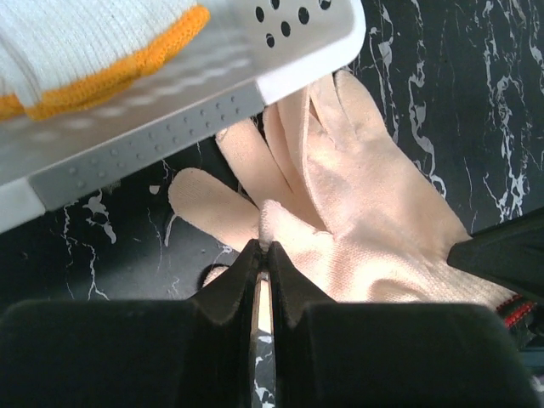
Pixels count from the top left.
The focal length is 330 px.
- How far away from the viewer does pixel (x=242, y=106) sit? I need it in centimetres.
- About 11.9 centimetres.
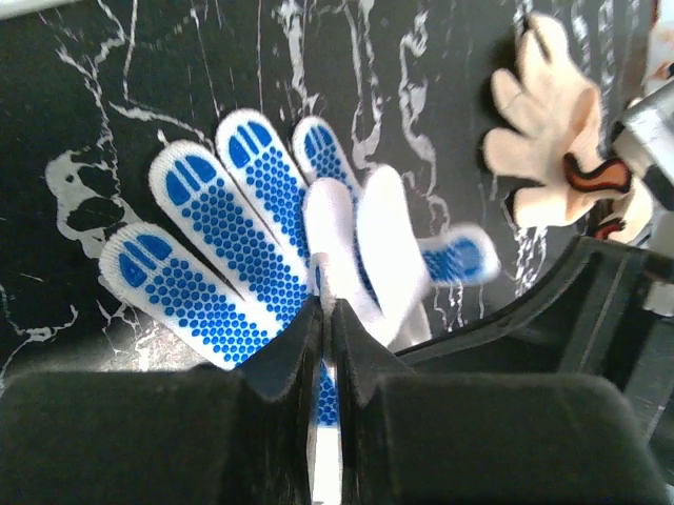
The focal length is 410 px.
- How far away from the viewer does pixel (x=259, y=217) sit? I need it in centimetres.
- About 17.7 centimetres.
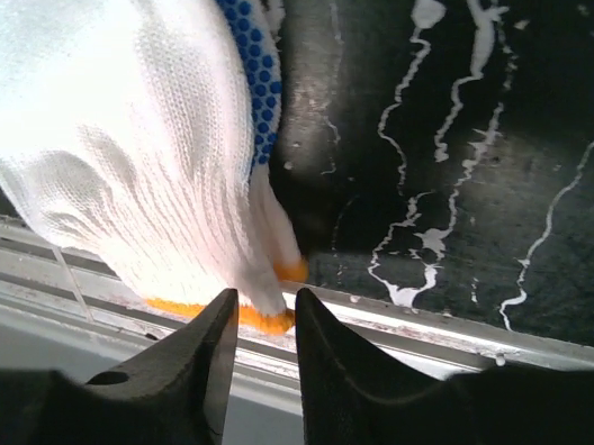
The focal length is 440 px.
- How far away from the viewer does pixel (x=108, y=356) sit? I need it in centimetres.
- About 25.9 centimetres.
